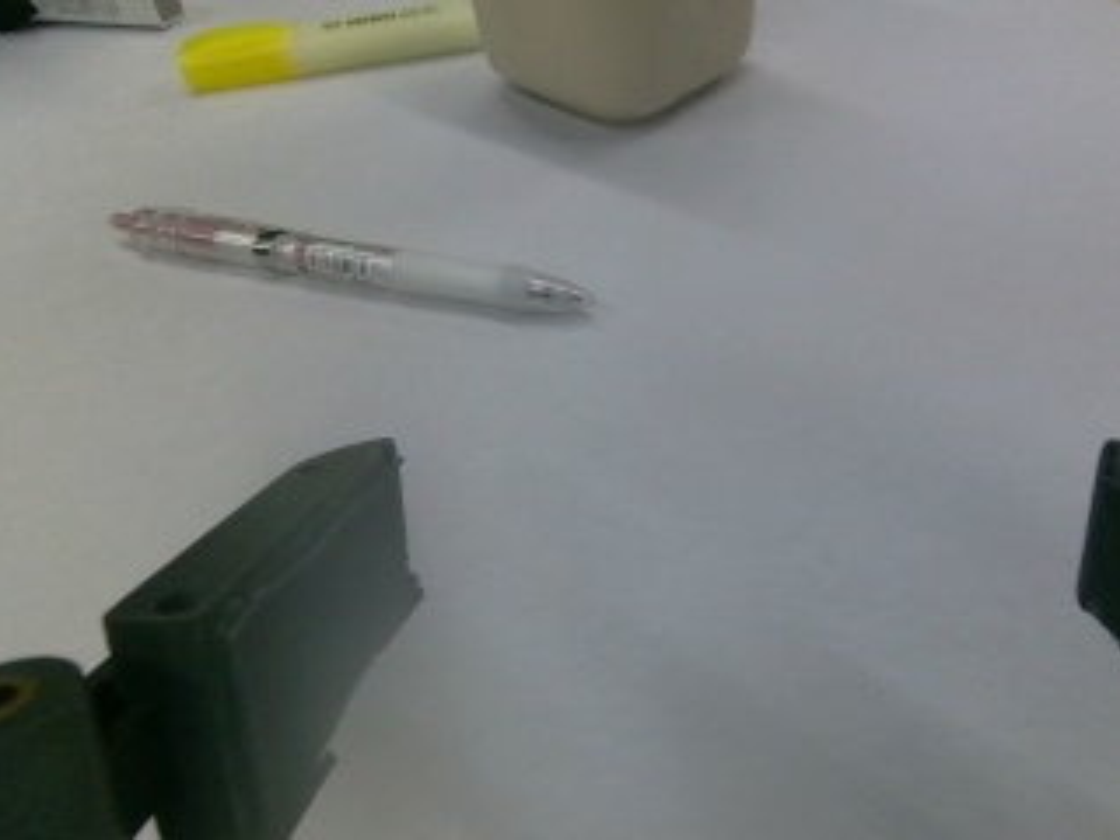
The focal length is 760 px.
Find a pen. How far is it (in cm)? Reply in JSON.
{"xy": [194, 236], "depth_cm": 21.2}
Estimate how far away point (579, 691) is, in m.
0.133
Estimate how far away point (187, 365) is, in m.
0.189
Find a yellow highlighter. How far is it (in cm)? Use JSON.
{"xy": [257, 54], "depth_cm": 28.7}
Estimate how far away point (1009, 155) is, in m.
0.243
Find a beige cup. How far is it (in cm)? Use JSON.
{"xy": [610, 57], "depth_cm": 23.8}
